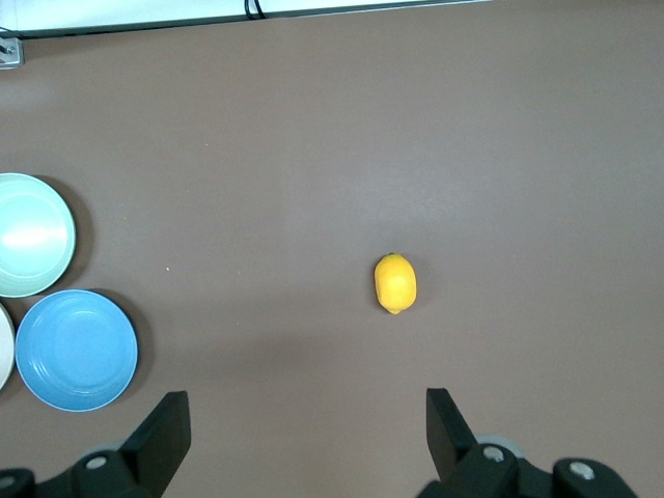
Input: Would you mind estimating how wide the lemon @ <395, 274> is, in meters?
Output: 0.06 meters
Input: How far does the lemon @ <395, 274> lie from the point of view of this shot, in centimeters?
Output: 60 centimeters
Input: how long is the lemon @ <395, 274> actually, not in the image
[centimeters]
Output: 9 centimeters
